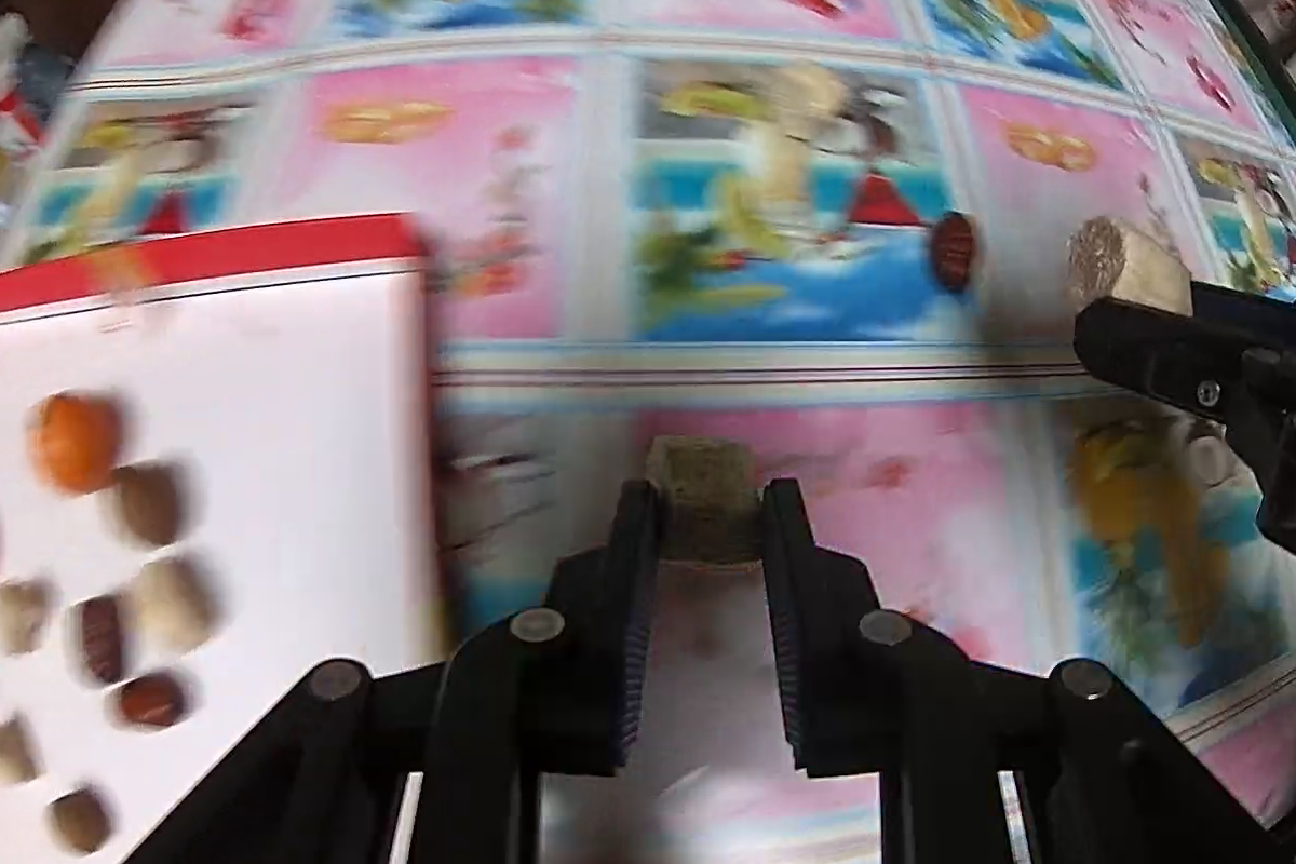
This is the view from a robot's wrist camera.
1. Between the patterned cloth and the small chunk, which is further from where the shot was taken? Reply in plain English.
When the small chunk and the patterned cloth are compared by camera distance, the farther is the patterned cloth.
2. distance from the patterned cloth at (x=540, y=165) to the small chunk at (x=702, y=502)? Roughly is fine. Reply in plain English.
The distance from the patterned cloth to the small chunk is 159 millimetres.
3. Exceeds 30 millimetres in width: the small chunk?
no
